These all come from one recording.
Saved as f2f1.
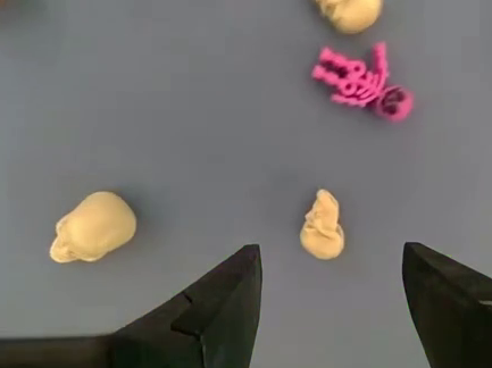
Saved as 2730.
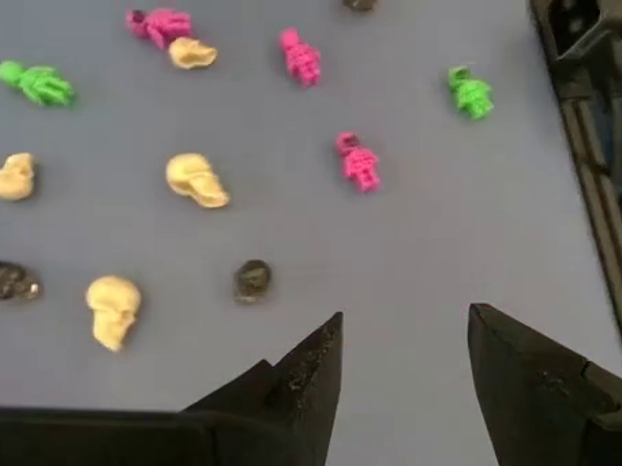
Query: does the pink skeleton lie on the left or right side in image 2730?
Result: Left
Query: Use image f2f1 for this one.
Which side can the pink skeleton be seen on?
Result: Right
